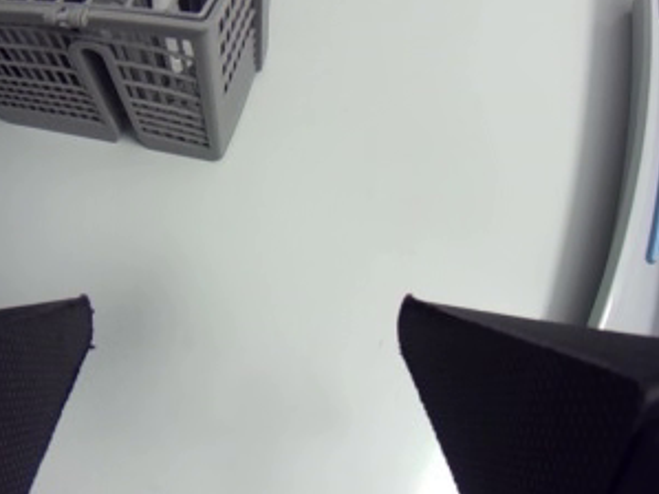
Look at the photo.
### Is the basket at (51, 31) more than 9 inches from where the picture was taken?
no

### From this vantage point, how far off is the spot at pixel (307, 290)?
10.2 inches

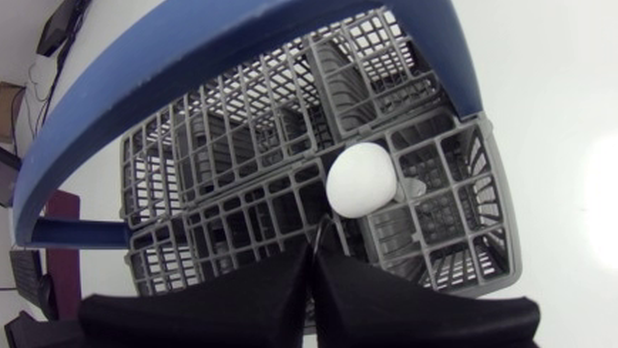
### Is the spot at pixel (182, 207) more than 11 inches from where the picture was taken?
no

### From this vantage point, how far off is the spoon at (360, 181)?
4.0 inches

